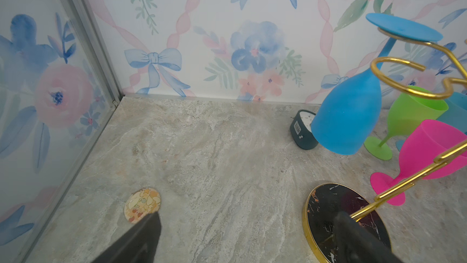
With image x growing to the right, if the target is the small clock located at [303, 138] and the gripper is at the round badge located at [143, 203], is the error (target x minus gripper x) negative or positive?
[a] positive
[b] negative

[a] positive

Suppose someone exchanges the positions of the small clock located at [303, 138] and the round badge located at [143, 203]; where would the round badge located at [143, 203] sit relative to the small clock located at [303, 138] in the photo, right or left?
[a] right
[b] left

[a] right

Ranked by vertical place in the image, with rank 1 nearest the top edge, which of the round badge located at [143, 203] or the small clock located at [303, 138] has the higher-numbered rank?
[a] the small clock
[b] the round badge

[b] the round badge

